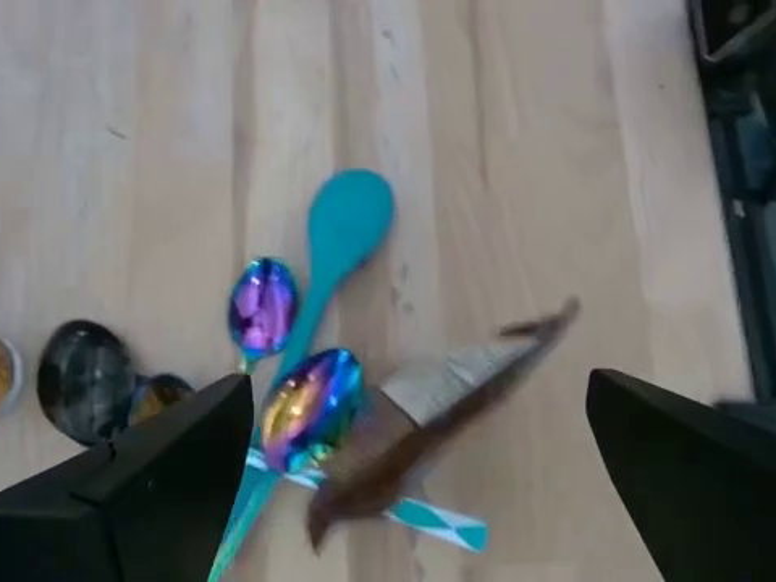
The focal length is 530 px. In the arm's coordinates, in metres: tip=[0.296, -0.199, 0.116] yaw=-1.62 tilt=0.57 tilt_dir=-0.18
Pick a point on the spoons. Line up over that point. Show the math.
Spoons: pixel (291, 380)
Where the gripper would land: (370, 399)
Gap right in the picture ≈ -0.032 m
Gap up in the picture ≈ 0.007 m
Picture right, in the arm's axes = (cos(yaw), sin(yaw)) = (cos(-1.62), sin(-1.62)) = (-0.049, -0.999)
Picture up, in the arm's axes = (-sin(yaw), cos(yaw)) = (0.999, -0.049)
Move = gap right × picture right + gap up × picture up = -0.032 × (-0.049, -0.999) + 0.007 × (0.999, -0.049) = (0.009, 0.032) m
New position = tip + move = (0.296, -0.199) + (0.009, 0.032) = (0.305, -0.167) m
Length of the move = √(0.009² + 0.032²) = 0.033 m
Lined up to begin with (within 0.02 m)? 0.033 ≥ 0.02, so no
